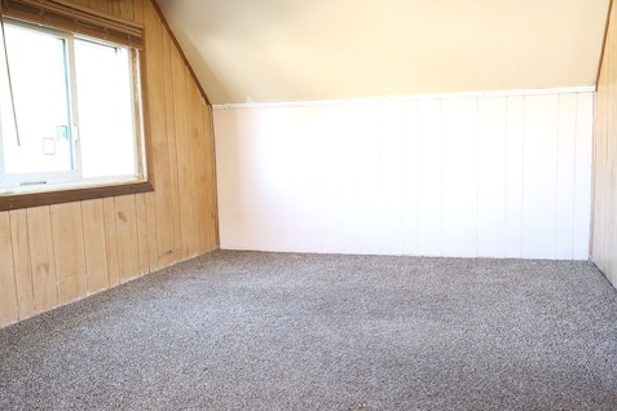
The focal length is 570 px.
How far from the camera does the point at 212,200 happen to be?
442cm

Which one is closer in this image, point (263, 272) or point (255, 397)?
point (255, 397)

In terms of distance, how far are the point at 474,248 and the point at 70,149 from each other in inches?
105

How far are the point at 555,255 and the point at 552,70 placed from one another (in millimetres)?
1188

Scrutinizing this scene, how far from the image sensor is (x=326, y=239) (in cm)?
428

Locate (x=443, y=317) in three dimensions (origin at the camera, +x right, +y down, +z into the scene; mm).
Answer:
(599, 501, 2597)

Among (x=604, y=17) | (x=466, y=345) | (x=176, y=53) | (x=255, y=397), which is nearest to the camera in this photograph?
(x=255, y=397)

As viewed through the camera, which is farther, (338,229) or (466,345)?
(338,229)

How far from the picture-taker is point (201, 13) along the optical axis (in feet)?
11.8

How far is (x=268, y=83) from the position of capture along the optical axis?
411 cm

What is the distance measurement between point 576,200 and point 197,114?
2.66 meters

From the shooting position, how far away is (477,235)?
13.1 ft

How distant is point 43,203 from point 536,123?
3036mm

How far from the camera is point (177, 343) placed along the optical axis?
227cm

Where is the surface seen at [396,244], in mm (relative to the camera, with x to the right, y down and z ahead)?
(625, 284, 4145)

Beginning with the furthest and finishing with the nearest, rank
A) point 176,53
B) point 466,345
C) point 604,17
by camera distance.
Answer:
point 176,53 > point 604,17 > point 466,345

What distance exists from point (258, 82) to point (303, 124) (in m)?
0.45

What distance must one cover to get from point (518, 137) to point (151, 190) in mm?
2408

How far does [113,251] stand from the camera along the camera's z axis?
3227 mm

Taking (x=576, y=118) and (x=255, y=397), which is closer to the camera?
(x=255, y=397)

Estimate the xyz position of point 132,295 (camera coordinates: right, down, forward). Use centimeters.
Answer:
(-95, 49, 304)

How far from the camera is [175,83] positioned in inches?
153

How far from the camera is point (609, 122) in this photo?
330cm
